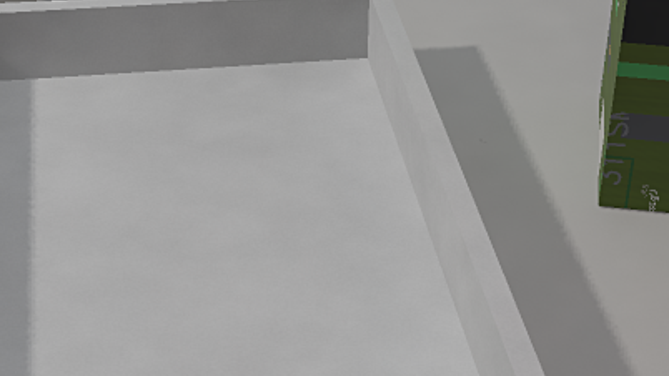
Question: What distance separates the tray at (188, 320) from the camera? In centimetres, please. Tell me briefly.
Answer: The camera is 45.3cm from the tray at (188, 320).

Question: How far from the camera would you say point (42, 118) is? In centimetres, please. Tell me briefly.
Answer: 54.4cm or so.

Question: Let me know the depth of point (170, 98). In centimetres, please. Tell me briefly.
Answer: Point (170, 98) sits about 55.7cm away.

Question: I want to know how far point (80, 336) is from the camera. In centimetres, please. Tell me briefly.
Answer: About 44.6cm from the camera.

Question: Let me know the depth of point (157, 54). In centimetres, please. Tell me briefly.
Answer: The camera is 56.9cm from point (157, 54).

Question: In this picture, how far from the camera is point (62, 14)? In centimetres, please. Tell me briefly.
Answer: That's 55.4cm.

